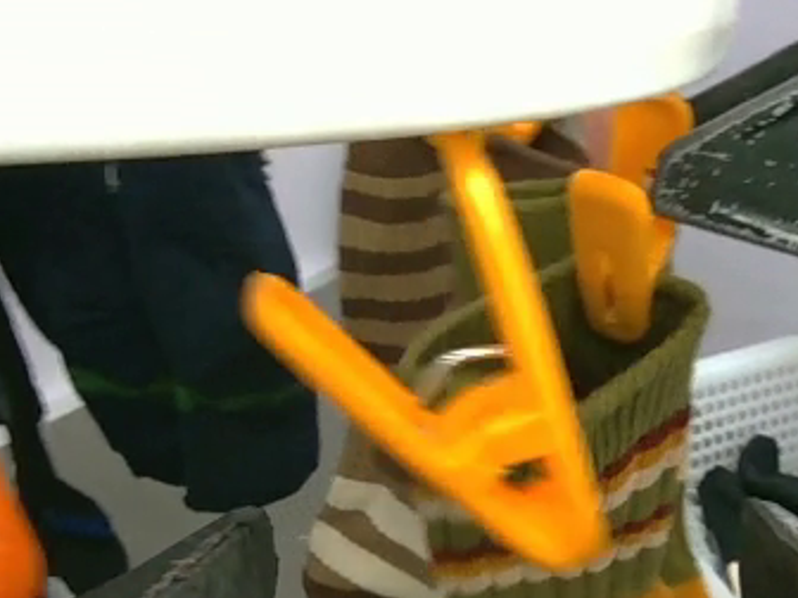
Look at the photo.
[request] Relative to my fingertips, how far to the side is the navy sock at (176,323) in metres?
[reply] left: 0.139
